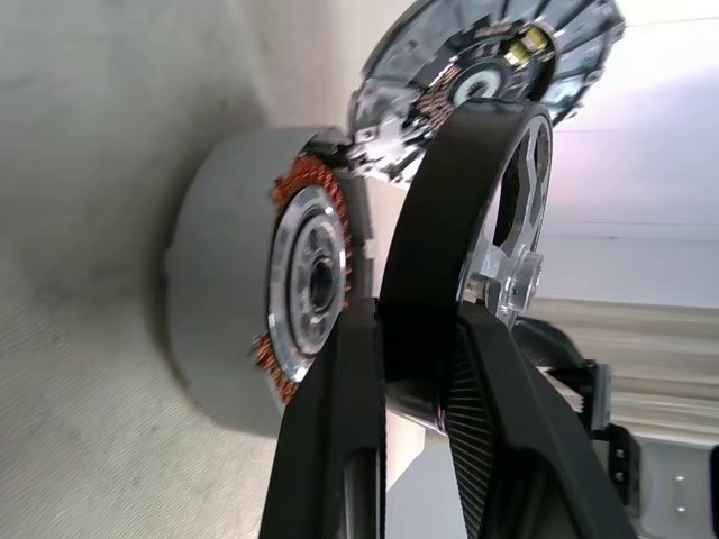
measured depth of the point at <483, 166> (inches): 3
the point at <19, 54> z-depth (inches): 3
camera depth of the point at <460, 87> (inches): 6
